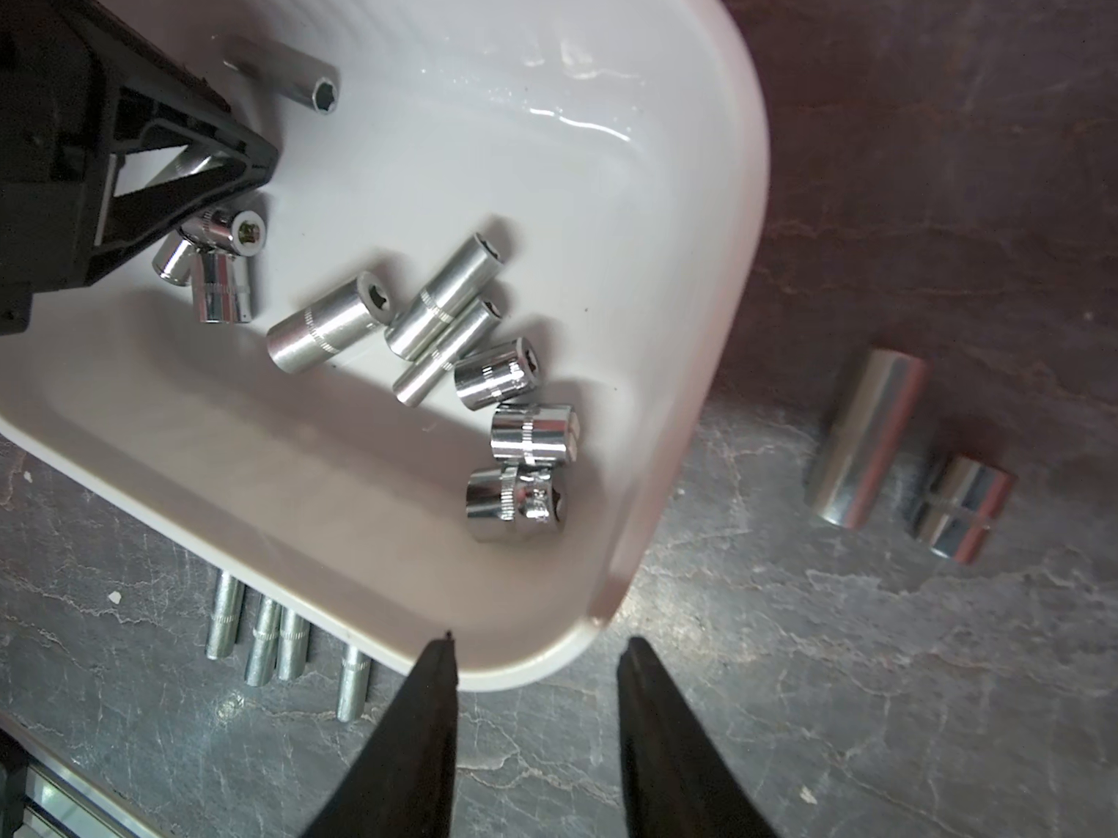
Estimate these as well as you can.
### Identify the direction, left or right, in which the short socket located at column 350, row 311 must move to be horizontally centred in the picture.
right

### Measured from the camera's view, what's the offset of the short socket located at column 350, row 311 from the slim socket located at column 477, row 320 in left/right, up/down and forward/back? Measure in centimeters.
left: 4.7 / up: 0.4 / forward: 0.8

